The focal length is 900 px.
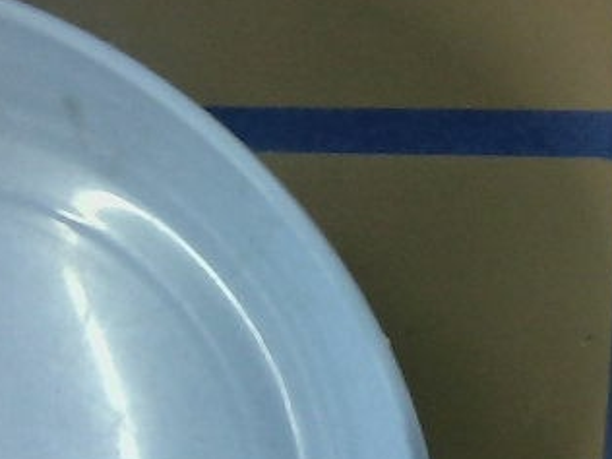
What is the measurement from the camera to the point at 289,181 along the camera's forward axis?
0.199m

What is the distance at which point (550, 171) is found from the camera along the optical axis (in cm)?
19.0

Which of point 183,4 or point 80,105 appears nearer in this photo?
point 80,105

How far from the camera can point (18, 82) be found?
0.566 ft

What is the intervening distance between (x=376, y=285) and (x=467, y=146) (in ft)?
0.122

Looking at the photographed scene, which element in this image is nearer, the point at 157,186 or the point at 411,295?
the point at 157,186

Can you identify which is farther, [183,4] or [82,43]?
[183,4]

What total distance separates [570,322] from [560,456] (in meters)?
0.033

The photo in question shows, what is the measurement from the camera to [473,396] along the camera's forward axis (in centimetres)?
20.4

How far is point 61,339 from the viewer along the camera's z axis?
196 mm

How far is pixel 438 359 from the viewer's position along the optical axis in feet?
0.667

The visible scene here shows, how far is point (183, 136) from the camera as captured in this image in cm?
17.0

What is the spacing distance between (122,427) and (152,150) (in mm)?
65

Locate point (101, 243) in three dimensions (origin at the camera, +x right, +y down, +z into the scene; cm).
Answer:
(-4.2, 0.3, 18.8)

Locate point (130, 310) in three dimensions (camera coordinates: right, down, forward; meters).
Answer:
(-0.037, 0.017, 0.192)

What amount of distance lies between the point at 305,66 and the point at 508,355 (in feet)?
0.257

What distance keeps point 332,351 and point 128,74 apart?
0.065 meters

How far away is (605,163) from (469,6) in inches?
1.72

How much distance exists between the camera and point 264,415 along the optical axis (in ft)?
0.635

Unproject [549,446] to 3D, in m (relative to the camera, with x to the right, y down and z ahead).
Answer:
(0.056, 0.050, 0.204)

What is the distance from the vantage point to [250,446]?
0.647 ft
